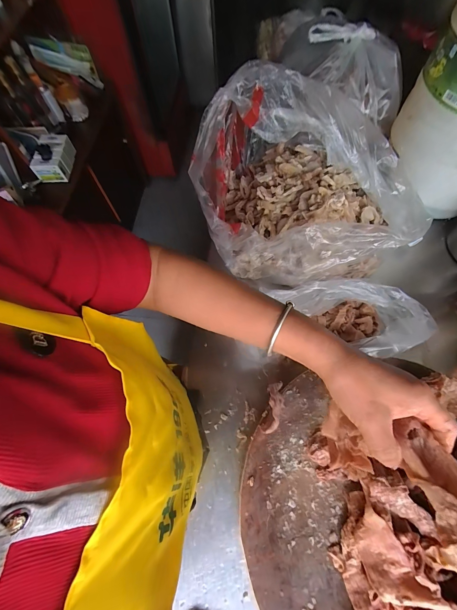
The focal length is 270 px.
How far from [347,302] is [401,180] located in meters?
0.26

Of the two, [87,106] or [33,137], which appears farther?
[87,106]

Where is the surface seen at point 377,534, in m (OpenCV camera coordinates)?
(0.191, 0.294, 0.345)

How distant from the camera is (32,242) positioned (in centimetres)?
18.4

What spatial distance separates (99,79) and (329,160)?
110.0 cm

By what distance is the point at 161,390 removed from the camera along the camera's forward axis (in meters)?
0.27

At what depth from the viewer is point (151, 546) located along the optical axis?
0.674ft

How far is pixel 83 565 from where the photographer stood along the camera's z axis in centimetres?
15.7

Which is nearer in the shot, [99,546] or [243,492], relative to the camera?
[99,546]

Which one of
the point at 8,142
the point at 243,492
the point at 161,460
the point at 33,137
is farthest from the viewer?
the point at 33,137

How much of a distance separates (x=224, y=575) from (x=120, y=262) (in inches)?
20.45

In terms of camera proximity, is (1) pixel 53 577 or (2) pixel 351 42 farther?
(2) pixel 351 42

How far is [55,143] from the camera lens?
0.97m

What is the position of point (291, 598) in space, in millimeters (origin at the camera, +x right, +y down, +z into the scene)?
(86, 399, 364)

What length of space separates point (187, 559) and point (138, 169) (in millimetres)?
1769

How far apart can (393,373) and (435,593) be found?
29.7 centimetres

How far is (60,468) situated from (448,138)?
761 millimetres

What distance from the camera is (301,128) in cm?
57.4

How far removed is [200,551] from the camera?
0.45m

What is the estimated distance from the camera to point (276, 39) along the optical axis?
37.92 inches

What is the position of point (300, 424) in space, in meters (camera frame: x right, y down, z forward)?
(0.119, 0.197, 0.444)

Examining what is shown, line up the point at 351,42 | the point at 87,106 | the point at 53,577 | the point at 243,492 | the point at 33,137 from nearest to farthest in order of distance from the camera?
the point at 53,577, the point at 243,492, the point at 351,42, the point at 33,137, the point at 87,106

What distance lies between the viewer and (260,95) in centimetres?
52.6
